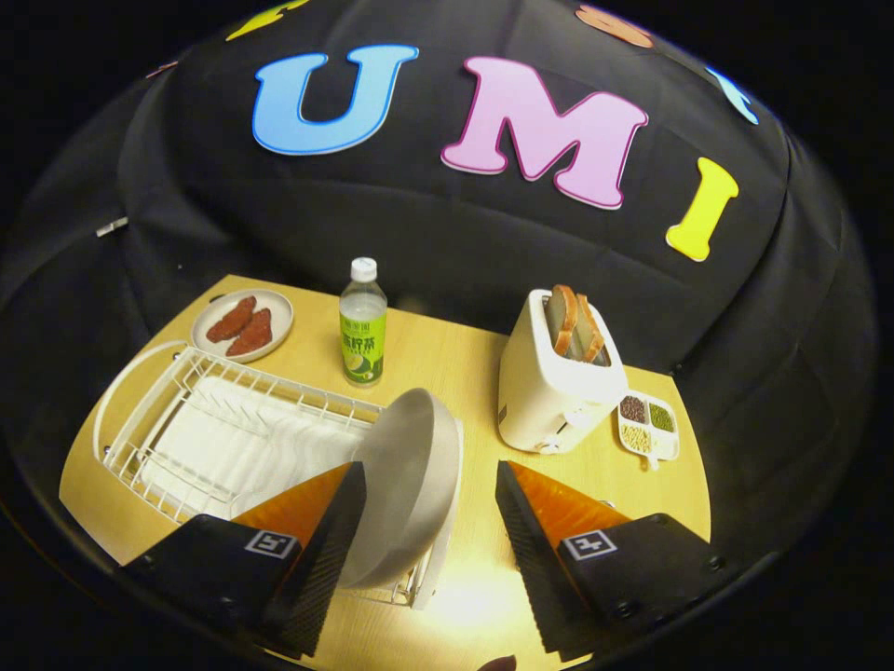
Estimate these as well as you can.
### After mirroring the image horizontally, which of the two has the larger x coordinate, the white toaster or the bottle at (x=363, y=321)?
the bottle

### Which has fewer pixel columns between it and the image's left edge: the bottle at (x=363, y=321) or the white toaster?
the bottle

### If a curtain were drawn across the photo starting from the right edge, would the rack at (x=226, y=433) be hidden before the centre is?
no

